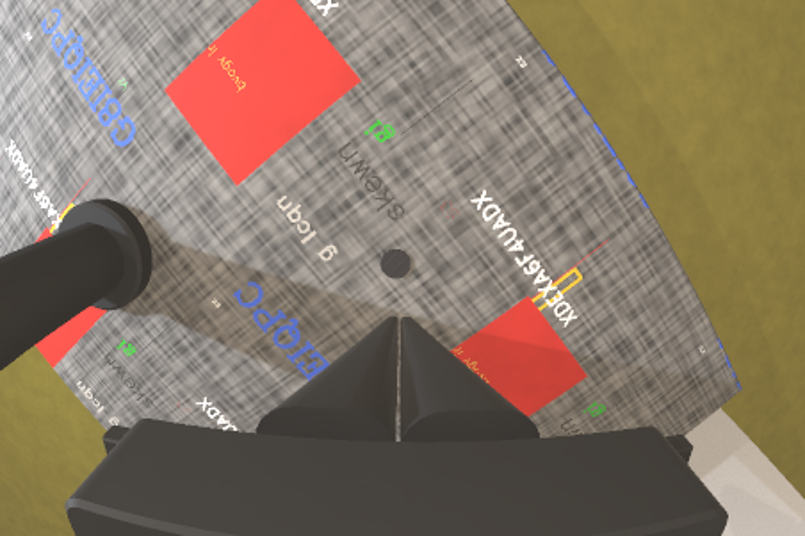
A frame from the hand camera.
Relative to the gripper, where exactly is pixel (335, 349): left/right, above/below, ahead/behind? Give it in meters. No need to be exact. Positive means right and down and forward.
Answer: -0.05, +0.09, +0.18
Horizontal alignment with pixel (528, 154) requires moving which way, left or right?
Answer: right
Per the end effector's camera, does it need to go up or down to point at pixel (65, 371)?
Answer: down
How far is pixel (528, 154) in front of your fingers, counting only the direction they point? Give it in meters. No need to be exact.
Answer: 0.17
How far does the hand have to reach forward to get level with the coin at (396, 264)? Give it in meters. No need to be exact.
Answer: 0.18
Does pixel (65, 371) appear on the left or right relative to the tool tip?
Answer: left
